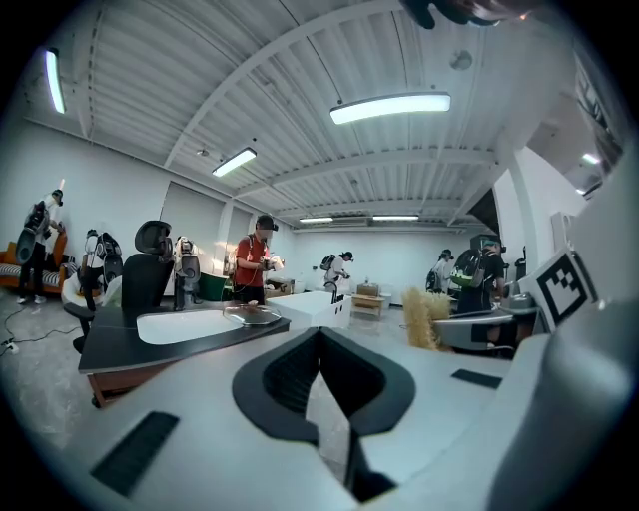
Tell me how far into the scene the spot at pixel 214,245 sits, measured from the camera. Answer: 365.7 cm
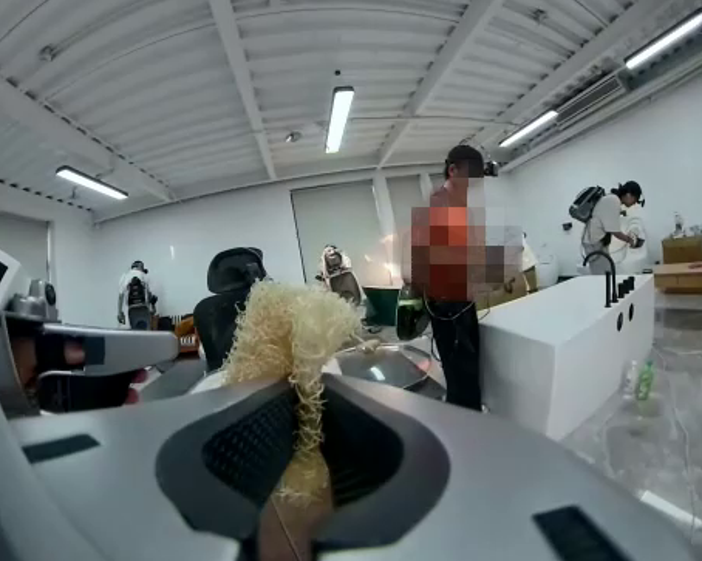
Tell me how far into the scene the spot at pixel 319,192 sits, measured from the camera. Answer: 408.6 cm
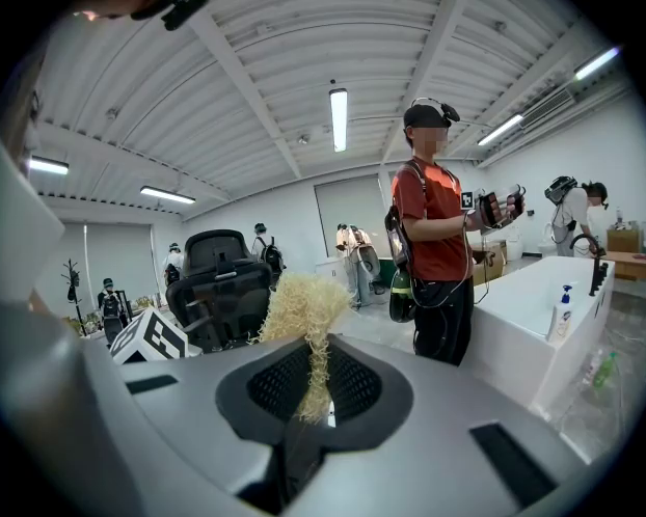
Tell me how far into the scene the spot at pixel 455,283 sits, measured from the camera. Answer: 54.1 cm
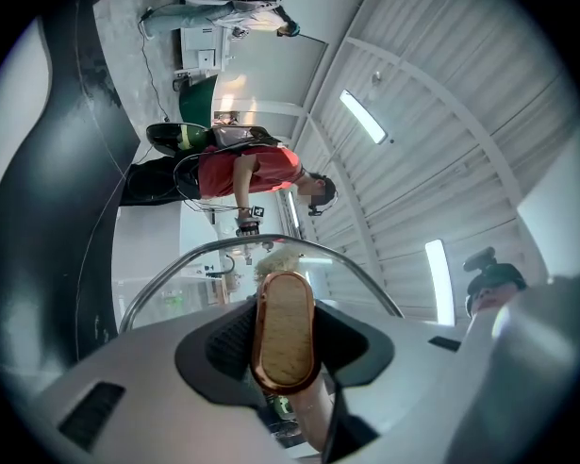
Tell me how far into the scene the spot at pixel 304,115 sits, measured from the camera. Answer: 301.8 cm
